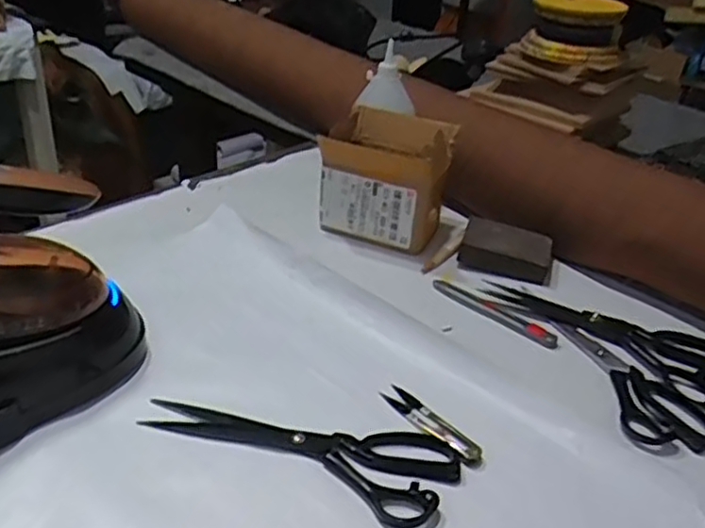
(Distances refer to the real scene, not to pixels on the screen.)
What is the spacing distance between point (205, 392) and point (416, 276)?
265mm

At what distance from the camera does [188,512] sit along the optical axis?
1.558 feet

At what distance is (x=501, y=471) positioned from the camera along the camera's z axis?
524mm

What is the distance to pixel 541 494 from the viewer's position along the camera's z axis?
0.51m

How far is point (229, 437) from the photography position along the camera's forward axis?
0.54 meters

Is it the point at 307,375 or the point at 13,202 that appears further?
the point at 307,375

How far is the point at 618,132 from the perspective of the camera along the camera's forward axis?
3.367 ft

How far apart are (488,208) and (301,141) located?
1.266ft

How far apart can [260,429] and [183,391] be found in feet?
0.28

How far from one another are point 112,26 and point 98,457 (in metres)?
1.89

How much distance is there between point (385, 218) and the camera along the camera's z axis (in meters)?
0.78

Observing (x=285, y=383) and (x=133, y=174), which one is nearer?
(x=285, y=383)

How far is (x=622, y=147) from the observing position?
3.562 ft

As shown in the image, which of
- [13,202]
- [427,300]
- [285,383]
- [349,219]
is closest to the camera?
[13,202]

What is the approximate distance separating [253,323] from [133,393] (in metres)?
0.13

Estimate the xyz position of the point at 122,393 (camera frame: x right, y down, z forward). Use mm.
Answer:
(-190, 107, 574)

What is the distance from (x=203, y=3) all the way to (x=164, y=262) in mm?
714

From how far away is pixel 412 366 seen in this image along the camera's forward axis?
614mm

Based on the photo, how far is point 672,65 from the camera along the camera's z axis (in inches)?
79.80

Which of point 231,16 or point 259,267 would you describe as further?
point 231,16

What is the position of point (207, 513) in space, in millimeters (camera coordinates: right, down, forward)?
(-99, 171, 476)

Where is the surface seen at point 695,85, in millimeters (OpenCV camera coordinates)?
(921, -481, 1877)

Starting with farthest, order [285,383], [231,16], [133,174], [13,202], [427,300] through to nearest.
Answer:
1. [133,174]
2. [231,16]
3. [427,300]
4. [285,383]
5. [13,202]
